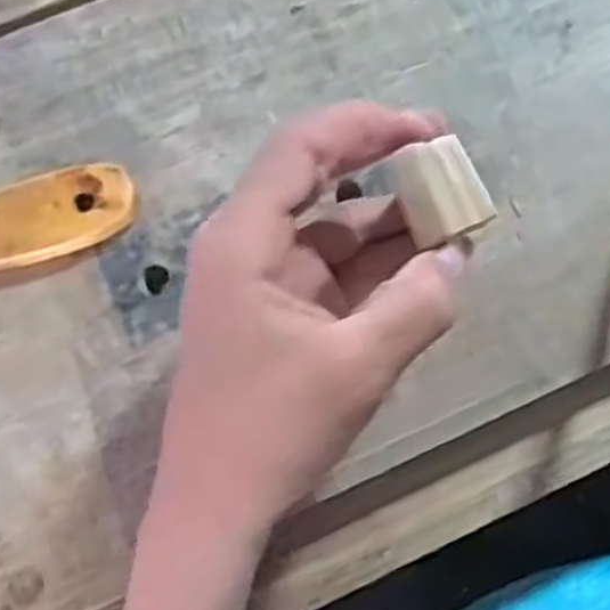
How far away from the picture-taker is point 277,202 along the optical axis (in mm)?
235

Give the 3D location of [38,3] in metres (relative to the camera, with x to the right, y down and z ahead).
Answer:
(-0.100, -0.115, 0.340)

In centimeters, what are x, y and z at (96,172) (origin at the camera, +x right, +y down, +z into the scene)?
(-7.1, -4.7, 31.5)

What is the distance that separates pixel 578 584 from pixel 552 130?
0.18 metres

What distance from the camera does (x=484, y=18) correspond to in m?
0.32

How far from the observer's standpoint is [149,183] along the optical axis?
323 millimetres

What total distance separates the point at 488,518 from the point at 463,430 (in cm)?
3.4

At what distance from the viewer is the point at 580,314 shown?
0.30 meters

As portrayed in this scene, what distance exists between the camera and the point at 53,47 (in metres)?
0.34

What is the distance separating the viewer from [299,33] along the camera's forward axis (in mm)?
326

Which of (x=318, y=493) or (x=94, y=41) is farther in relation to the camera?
(x=94, y=41)

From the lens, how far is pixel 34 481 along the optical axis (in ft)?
1.02

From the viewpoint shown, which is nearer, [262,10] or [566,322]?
[566,322]

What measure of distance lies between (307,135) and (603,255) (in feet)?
0.41

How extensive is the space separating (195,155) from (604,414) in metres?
0.17

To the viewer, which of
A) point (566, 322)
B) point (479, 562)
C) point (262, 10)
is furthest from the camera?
point (479, 562)

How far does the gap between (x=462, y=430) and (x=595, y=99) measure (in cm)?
13.0

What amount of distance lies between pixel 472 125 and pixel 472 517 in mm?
139

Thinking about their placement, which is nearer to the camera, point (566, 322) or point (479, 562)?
point (566, 322)

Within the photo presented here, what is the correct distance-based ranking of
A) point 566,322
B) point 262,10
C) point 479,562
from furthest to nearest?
point 479,562 > point 262,10 > point 566,322

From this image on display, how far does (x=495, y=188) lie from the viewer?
0.31 metres

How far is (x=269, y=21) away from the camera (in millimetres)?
328

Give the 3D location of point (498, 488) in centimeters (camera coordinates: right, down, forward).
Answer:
(6.9, 6.4, 30.9)
